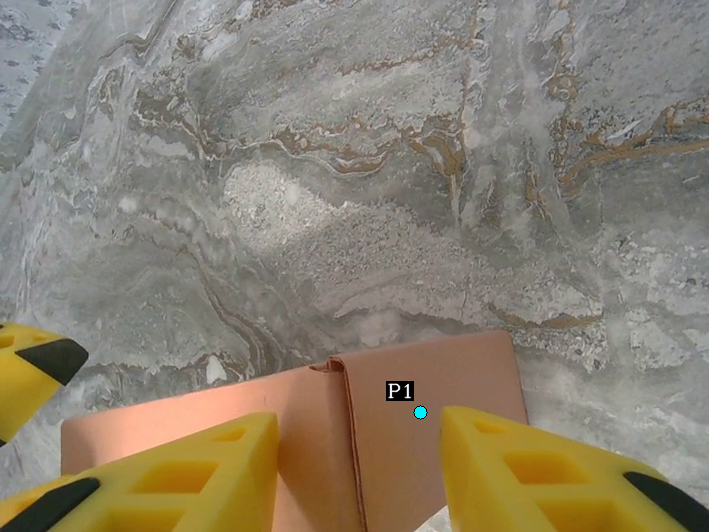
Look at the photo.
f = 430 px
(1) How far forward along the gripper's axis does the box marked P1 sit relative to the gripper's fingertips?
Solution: 1.5 cm along the approach axis.
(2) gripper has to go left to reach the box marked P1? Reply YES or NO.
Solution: NO
